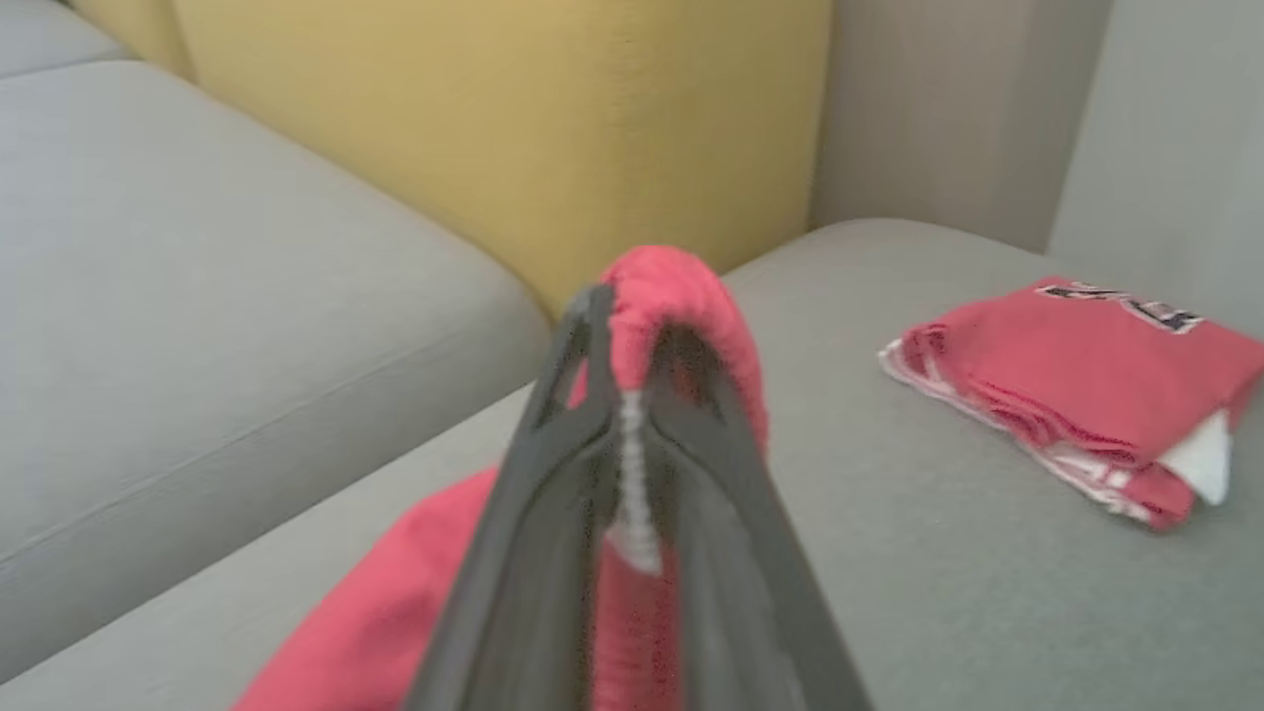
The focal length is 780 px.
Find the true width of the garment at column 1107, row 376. Side to side, the width of the garment at column 1107, row 376 is about 170 mm.
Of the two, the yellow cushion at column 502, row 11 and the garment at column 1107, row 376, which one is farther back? Between the garment at column 1107, row 376 and the yellow cushion at column 502, row 11, the one that lies farther from the camera is the yellow cushion.
